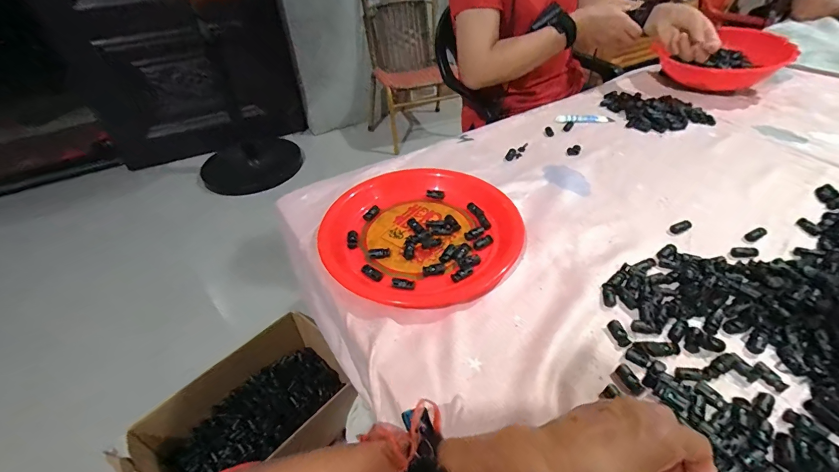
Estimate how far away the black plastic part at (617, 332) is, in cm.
40.0
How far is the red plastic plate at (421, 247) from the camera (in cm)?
53.2
